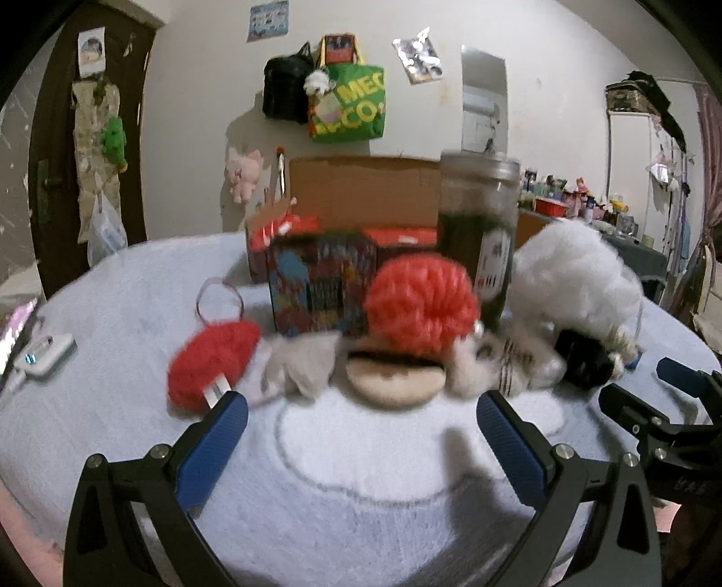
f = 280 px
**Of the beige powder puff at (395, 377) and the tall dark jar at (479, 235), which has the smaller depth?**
the beige powder puff

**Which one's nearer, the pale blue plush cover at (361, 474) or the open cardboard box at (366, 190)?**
the pale blue plush cover

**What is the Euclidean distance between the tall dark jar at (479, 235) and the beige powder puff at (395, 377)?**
9.8 centimetres

